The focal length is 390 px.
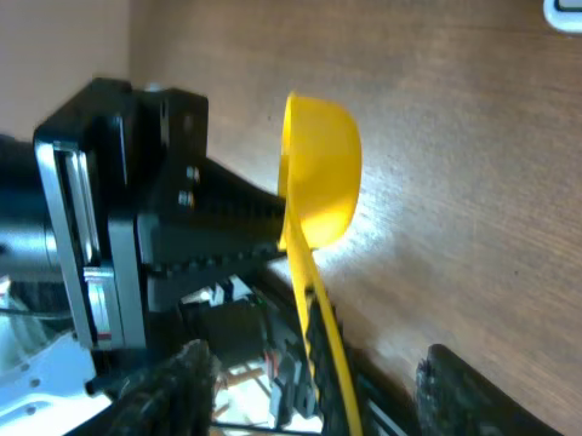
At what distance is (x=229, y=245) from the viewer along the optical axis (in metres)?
0.161

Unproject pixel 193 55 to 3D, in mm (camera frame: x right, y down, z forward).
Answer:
(-129, -217, 533)

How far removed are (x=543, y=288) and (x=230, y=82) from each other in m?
0.380

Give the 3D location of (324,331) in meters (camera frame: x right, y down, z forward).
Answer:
(0.008, 0.028, 0.097)

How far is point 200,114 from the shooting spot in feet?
0.677

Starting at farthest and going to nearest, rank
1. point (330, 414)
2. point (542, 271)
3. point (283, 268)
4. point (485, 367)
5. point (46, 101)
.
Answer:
point (46, 101), point (283, 268), point (485, 367), point (542, 271), point (330, 414)

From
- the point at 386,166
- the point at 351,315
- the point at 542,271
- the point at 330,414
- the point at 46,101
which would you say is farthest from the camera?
the point at 46,101

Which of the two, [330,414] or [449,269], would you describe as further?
[449,269]

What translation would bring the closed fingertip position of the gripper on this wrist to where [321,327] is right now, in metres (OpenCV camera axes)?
(0.001, -0.007, 0.004)

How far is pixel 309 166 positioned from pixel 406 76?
0.516 feet

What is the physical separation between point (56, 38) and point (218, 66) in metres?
0.379

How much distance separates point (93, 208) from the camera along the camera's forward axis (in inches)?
5.50

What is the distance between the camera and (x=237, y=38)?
439mm

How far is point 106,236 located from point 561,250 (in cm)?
21.3

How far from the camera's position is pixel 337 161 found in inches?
5.83

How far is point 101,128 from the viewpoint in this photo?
139 millimetres

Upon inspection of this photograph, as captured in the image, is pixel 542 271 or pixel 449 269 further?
pixel 449 269

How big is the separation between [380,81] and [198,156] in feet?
0.527

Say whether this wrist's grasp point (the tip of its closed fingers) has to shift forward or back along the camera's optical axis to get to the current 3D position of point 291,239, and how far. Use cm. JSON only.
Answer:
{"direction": "forward", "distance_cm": 4.0}

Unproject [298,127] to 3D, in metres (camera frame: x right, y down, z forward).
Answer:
(0.003, -0.034, 0.147)

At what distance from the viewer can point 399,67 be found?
0.266 m

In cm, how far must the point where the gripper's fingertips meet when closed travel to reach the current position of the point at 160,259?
8.2

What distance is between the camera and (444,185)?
24.6 cm

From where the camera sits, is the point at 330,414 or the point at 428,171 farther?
the point at 428,171

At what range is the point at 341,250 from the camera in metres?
0.330

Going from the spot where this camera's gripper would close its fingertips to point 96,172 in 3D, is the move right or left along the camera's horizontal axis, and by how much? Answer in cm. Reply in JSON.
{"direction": "left", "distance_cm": 7.2}

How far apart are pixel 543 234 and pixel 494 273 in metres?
0.037
